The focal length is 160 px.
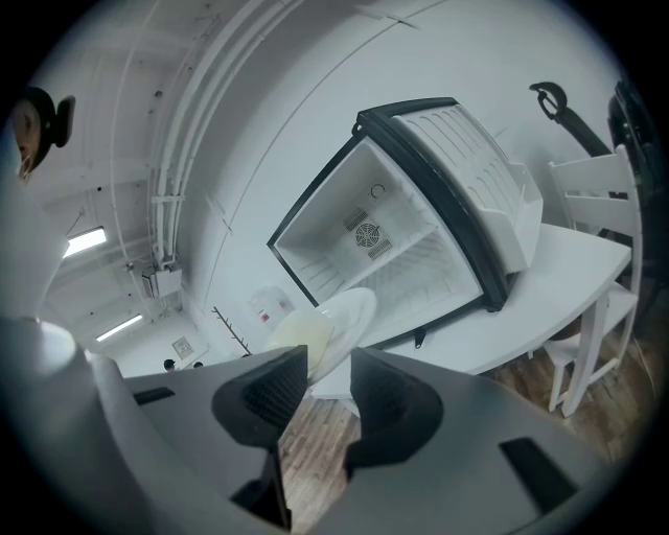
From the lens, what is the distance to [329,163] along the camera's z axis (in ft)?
1.011

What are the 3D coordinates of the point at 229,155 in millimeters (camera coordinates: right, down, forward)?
(-1049, -1184, 1249)

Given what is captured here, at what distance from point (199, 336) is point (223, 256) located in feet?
12.163

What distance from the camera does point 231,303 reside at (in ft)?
6.602

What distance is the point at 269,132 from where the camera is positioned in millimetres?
1003

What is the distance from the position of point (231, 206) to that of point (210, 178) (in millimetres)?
598

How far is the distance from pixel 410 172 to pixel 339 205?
0.281 metres

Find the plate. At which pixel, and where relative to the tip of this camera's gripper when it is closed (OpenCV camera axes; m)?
[326,329], offset (0.003, 0.005, 0.041)

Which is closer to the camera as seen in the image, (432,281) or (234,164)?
(432,281)

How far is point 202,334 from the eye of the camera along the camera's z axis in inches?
143.85

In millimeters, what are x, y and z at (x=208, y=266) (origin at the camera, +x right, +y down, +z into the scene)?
(-1849, -39, 2034)

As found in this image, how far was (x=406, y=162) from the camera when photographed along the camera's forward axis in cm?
22.7

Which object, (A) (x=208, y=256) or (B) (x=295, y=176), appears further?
(A) (x=208, y=256)

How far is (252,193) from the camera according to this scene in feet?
4.141

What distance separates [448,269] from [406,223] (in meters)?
0.199

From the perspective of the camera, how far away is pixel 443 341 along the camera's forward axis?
0.967 feet

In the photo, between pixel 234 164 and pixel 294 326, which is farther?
pixel 234 164

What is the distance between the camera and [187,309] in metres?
3.590
